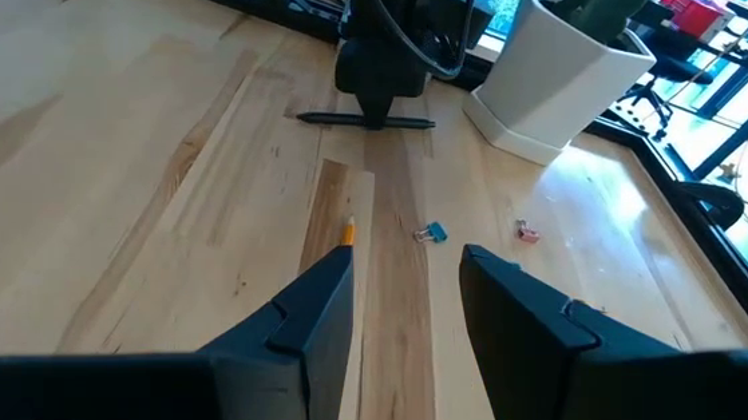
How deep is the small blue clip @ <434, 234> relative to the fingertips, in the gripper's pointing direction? 20cm
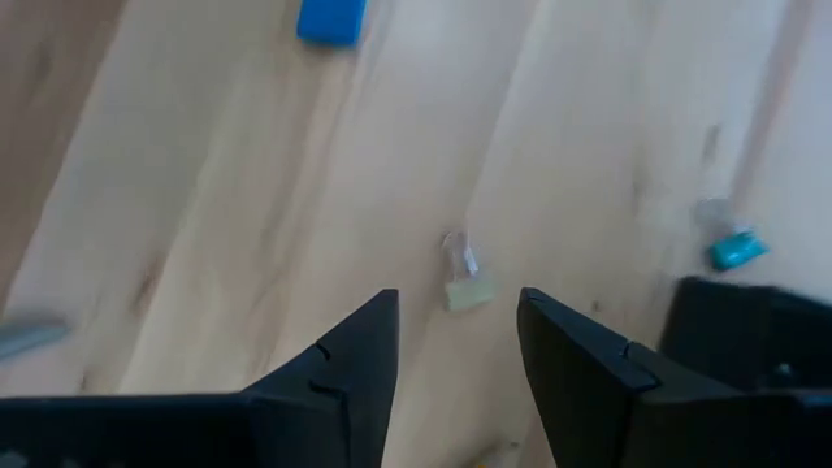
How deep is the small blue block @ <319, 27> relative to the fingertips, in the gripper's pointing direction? 6cm
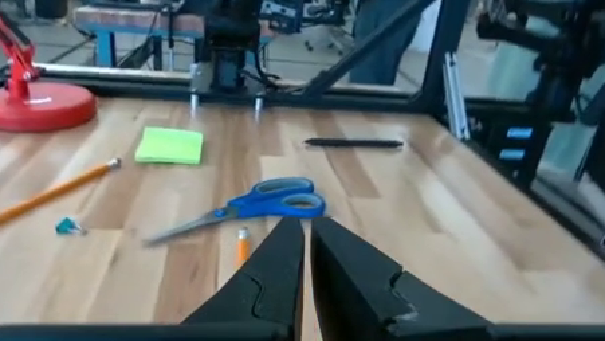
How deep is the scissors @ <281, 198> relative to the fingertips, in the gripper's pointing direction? 31cm
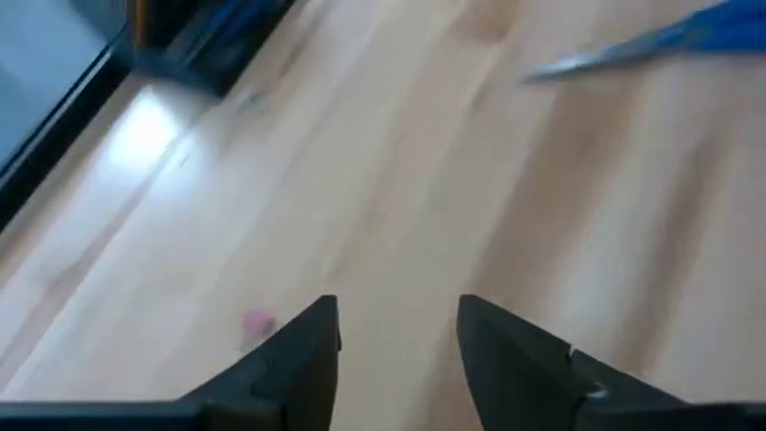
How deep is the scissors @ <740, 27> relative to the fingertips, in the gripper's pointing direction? 16cm
